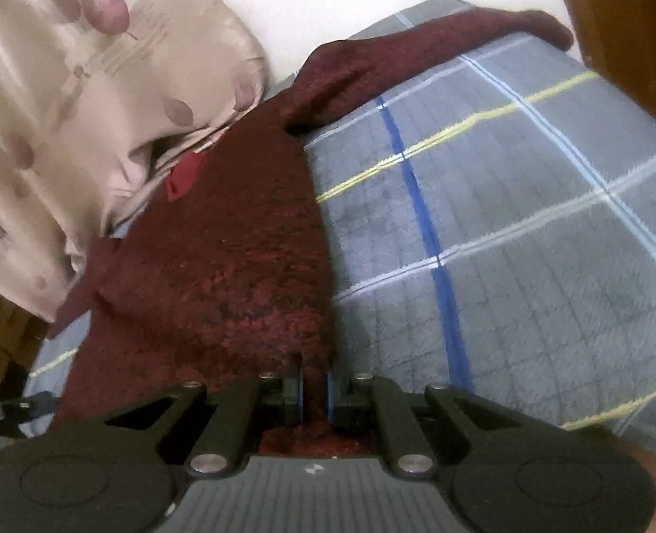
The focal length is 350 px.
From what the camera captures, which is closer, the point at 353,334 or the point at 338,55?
the point at 353,334

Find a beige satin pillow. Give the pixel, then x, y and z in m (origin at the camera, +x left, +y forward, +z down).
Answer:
(58, 119), at (0.638, 0.601, -0.363)

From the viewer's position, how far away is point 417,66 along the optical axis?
35.9 cm

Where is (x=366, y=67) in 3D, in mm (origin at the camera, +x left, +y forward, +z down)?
(-49, 382, -245)

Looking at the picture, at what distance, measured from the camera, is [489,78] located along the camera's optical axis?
289mm

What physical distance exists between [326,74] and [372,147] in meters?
0.153

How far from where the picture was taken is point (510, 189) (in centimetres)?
21.2

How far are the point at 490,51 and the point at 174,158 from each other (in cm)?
62.2

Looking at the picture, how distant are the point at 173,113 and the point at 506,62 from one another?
23.99 inches

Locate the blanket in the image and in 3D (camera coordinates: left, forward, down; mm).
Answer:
(529, 245), at (-119, 183, -13)

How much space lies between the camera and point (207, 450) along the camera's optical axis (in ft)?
0.187

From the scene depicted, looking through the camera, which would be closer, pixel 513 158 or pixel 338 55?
pixel 513 158

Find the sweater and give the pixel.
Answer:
(233, 255)

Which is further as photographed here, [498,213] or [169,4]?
[169,4]

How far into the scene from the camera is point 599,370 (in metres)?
0.125

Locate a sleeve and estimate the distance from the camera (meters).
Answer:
(436, 38), 0.343 meters

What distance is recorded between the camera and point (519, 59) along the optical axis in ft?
0.923

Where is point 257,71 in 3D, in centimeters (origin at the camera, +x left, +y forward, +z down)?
(13.0, 58.9, -37.3)

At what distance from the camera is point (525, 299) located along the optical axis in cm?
16.9

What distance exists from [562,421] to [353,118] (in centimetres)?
36.5

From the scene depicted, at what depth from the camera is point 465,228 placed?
0.219 meters
